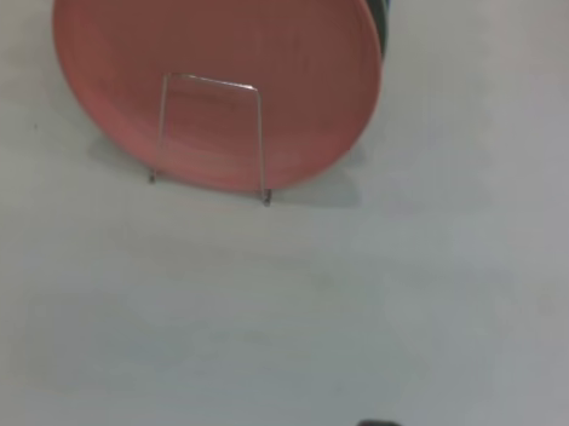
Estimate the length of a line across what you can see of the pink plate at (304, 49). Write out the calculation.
Actual span ≈ 20.5 cm
Opposite edges: (75, 93), (378, 93)
Apparent span = 378 - 75 = 303 px
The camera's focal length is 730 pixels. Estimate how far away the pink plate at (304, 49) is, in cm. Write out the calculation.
Depth = focal length · actual span / apparent span = 730 · 20.5 / 303 = 49.4 cm
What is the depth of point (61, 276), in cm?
49.2
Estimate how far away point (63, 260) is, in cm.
49.9
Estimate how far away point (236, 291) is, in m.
0.491
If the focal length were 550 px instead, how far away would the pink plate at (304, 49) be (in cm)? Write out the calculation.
Depth = focal length · actual span / apparent span = 550 · 20.5 / 303 = 37.2 cm
